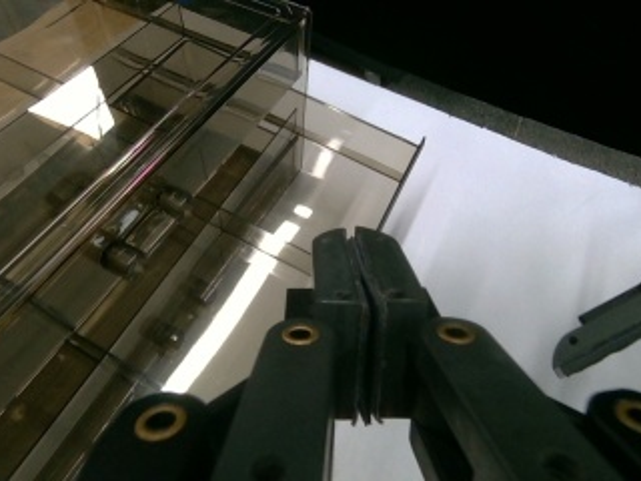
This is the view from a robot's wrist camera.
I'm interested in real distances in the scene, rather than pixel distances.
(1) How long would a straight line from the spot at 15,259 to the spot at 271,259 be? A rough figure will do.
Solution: approximately 14 centimetres
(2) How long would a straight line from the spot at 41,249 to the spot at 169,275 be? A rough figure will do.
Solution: approximately 6 centimetres
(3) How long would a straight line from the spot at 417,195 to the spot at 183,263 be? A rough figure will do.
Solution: approximately 15 centimetres
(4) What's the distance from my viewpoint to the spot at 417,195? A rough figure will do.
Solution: approximately 27 centimetres
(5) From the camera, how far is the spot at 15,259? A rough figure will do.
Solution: approximately 11 centimetres
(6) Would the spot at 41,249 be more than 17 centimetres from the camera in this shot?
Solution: no
